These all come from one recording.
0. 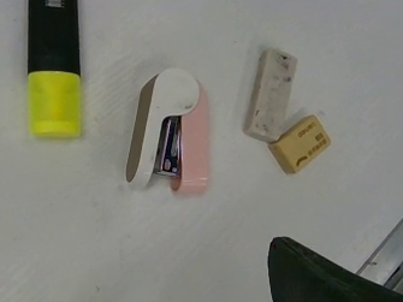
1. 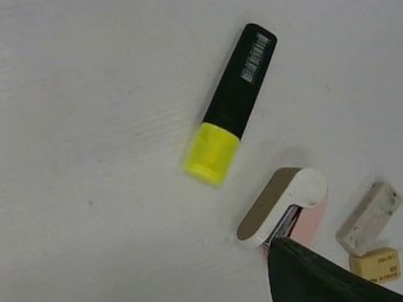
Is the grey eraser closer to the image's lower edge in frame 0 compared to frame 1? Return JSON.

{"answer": "no"}

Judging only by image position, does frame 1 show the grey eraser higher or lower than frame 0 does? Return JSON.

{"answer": "lower"}

